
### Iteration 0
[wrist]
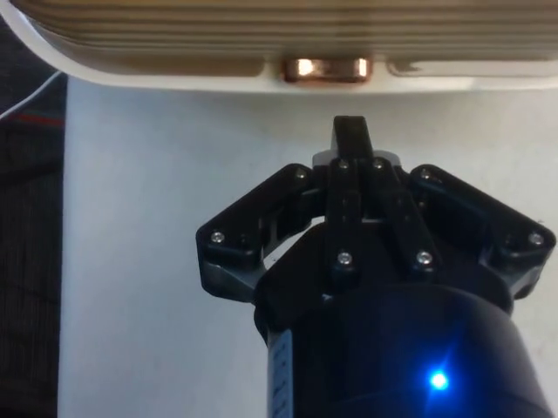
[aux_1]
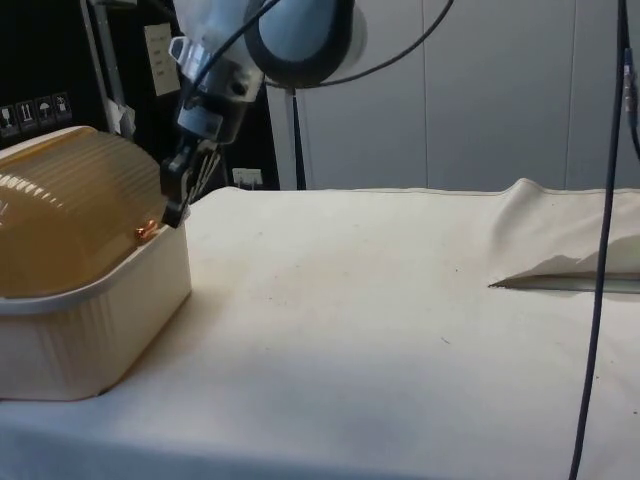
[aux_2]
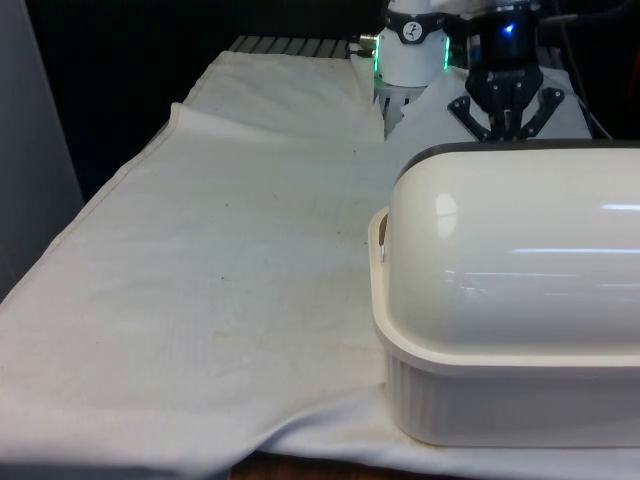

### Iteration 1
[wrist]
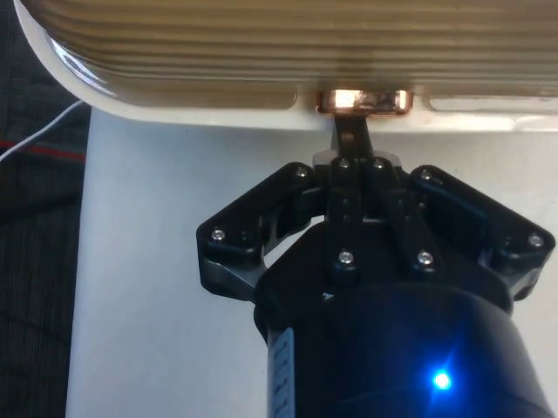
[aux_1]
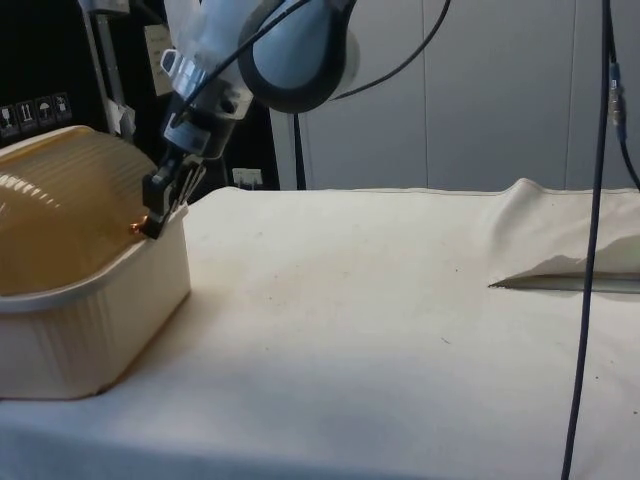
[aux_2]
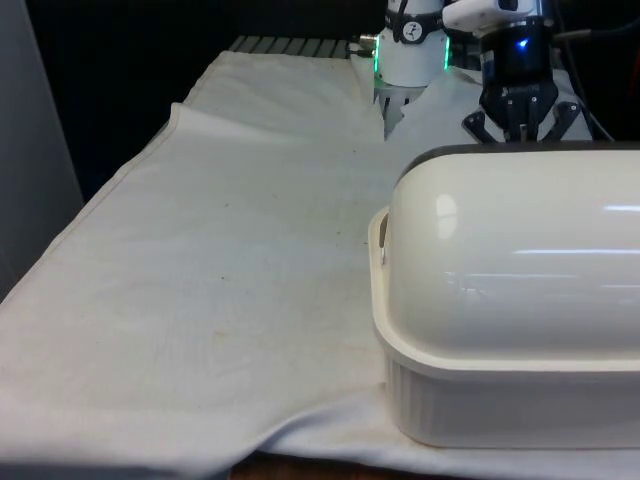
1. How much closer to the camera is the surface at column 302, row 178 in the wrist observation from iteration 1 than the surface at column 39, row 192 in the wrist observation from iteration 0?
1.094 metres
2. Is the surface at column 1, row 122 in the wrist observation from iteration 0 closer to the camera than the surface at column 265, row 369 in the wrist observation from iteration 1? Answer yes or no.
no
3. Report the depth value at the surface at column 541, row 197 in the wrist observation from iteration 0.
0.408 metres
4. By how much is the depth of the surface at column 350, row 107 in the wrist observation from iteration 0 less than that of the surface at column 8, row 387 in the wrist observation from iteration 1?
0.961 metres
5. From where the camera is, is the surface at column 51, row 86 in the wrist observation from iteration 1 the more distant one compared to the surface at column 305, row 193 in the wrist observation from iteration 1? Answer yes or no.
yes
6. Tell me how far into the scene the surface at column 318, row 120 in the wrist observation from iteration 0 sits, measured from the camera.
0.407 metres
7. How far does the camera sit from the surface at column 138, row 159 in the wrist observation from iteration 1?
0.417 metres
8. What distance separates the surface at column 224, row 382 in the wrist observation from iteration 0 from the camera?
0.467 metres
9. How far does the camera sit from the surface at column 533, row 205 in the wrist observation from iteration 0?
0.410 metres
